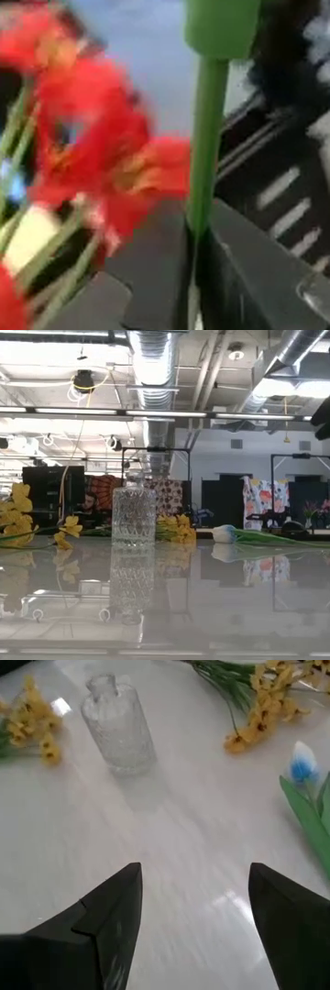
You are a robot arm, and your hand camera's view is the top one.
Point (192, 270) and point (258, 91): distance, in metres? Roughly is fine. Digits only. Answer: 0.51
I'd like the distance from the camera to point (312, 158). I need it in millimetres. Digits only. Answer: 567
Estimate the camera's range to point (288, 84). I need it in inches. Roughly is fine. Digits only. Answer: 21
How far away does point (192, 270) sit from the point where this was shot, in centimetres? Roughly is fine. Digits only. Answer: 9
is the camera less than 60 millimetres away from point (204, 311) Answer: no
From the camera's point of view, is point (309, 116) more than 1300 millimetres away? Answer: no
